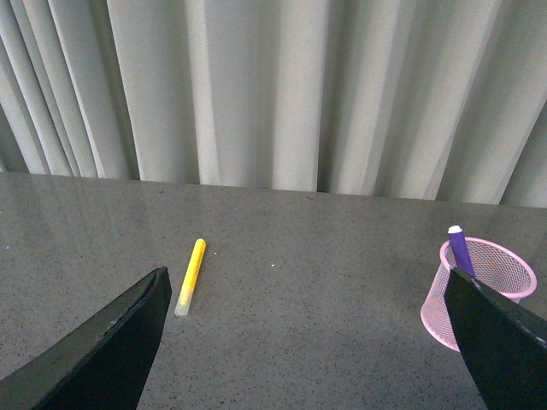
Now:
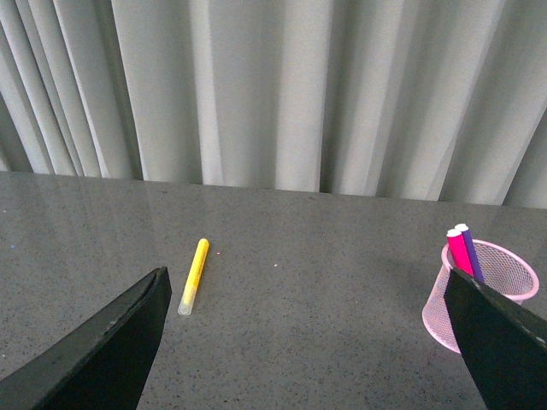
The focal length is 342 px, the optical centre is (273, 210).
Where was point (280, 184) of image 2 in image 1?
[278, 184]
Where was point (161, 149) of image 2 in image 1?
[157, 149]
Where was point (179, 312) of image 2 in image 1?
[176, 312]
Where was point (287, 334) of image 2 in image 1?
[284, 334]
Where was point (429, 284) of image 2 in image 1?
[427, 284]
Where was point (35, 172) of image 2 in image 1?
[31, 172]
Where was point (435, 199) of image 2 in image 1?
[432, 198]
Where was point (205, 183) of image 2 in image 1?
[202, 183]
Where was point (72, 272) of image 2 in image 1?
[68, 273]
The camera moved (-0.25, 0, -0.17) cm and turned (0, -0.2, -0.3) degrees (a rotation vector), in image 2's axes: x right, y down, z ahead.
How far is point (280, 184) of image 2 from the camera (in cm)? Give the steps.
Match in image 1: (278, 184)
Lens distortion: small
With the camera's turn undone = (278, 184) rotated by (0, 0.2, 0.3) degrees = (279, 184)
Shift in x = 279 − 280 = -1 px, too small to triangulate
Depth by eye ≈ 68.2 cm
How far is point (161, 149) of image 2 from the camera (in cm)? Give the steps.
Match in image 1: (157, 149)
Lens distortion: small
With the camera's turn undone = (157, 149) rotated by (0, 0.2, 0.3) degrees = (159, 148)
Shift in x = 159 − 161 = -2 px, too small to triangulate
Depth by eye ≈ 64.8 cm
